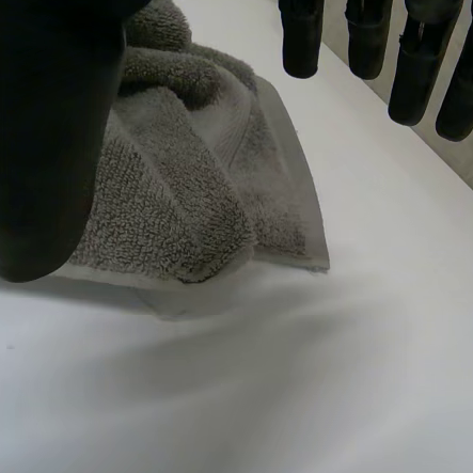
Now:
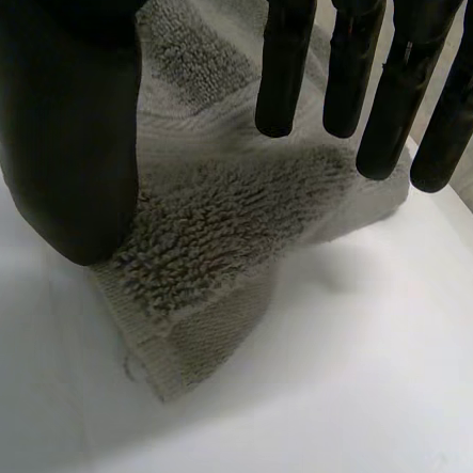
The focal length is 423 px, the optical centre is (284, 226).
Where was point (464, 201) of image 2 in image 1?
out of view
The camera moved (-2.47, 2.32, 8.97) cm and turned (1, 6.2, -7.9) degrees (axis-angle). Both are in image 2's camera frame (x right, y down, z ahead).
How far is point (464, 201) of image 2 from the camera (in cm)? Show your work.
Match in image 1: out of view, so can't triangulate
Depth ≈ 56.5 cm
